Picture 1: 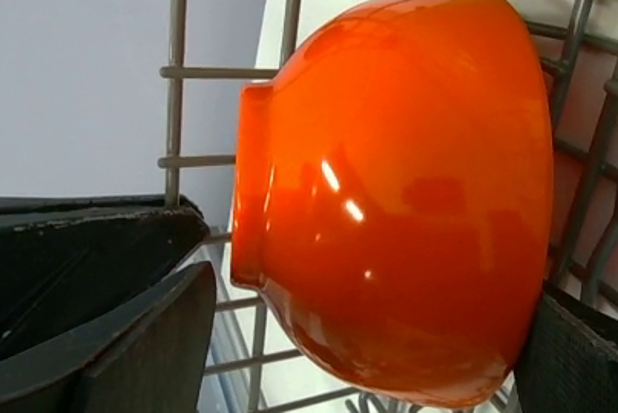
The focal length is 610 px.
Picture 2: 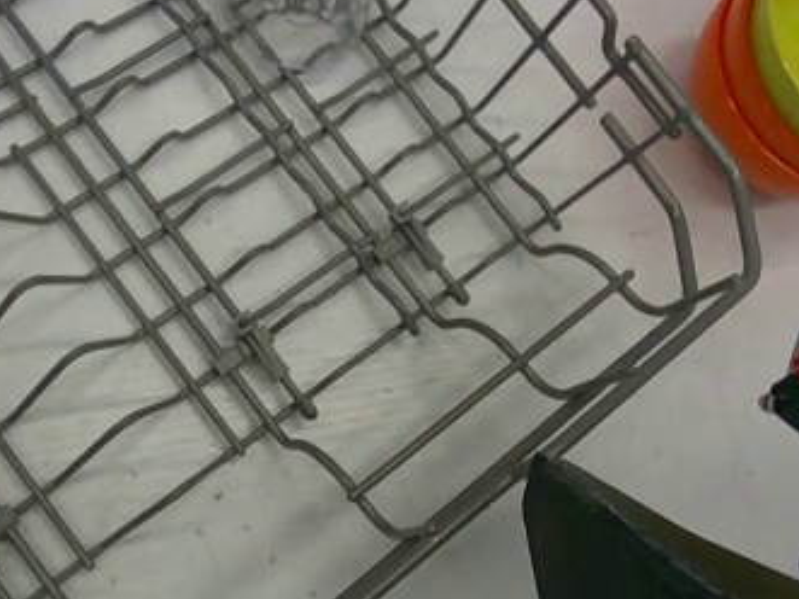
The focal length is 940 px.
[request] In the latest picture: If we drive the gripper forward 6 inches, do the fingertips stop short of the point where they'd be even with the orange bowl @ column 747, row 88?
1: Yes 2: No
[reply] 1
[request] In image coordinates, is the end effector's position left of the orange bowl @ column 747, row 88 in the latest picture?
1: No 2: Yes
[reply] 2
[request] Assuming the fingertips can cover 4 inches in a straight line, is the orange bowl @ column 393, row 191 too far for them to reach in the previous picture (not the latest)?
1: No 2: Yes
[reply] 1
